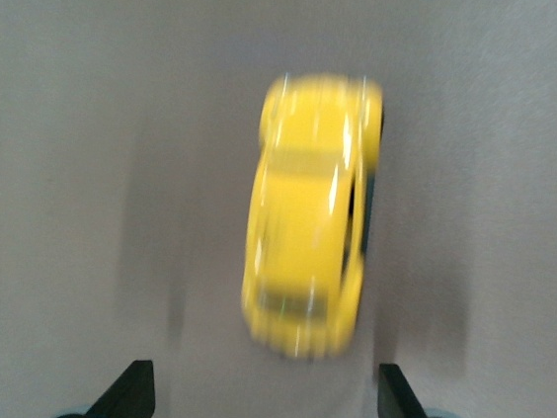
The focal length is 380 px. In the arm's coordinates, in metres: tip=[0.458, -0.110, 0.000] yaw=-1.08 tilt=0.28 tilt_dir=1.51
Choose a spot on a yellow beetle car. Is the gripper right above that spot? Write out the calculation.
Yellow beetle car: at (322, 121)
Spot straight below the gripper: (272, 367)
Offset right in the picture: about 0.029 m
Offset up in the picture: about 0.095 m
Picture right, in the arm's axes = (cos(yaw), sin(yaw)) = (cos(-1.08), sin(-1.08)) = (0.471, -0.882)
Picture up, in the arm's axes = (-sin(yaw), cos(yaw)) = (0.882, 0.471)
Move = offset right * picture right + offset up * picture up = 0.029 * (0.471, -0.882) + 0.095 * (0.882, 0.471) = (0.097, 0.019) m
Target = tip + move = (0.458, -0.110) + (0.097, 0.019) = (0.555, -0.091) m
Distance to move = sqrt(0.097^2 + 0.019^2) = 0.099 m
Lined up (within 0.02 m)? 0.099 >= 0.02, so no
